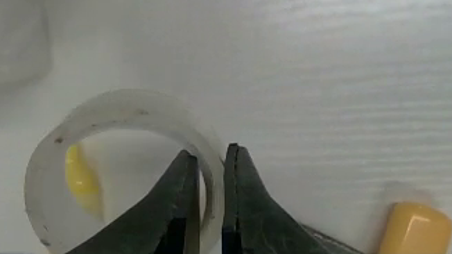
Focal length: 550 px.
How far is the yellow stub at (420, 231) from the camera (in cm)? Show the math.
Real size: about 2.6 cm
Edge pixels: (386, 231), (451, 231)
Size in the image = 451 - 386 = 65 px
Distance = focal length * real size / size in the image = 550 * 2.6 / 65 = 22.0 cm
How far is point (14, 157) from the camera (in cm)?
24.9
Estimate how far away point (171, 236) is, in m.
0.088
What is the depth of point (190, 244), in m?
0.105
